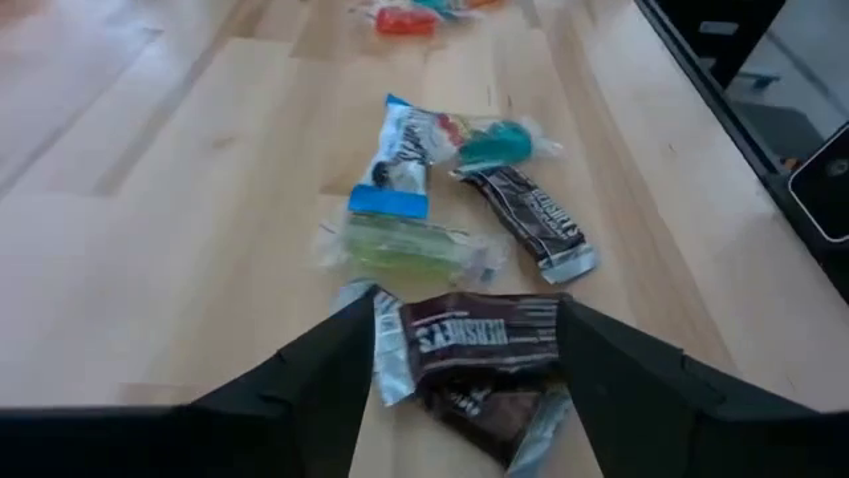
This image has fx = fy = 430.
How far must you still advance to be level with the dark brown candy bar @ (535, 219)?
=> That'd be 0.080 m.
How much distance separates the camera from the teal candy @ (499, 146)?
=> 0.218 m or so.
Is the gripper lined up with the teal candy @ (499, 146) to within 0.016 m?
=> No
What lateral offset do the fingertips have to make up to be aligned with the dark brown candy bar @ (535, 219)?
=> 0.035 m to the right to line up with the dark brown candy bar @ (535, 219).
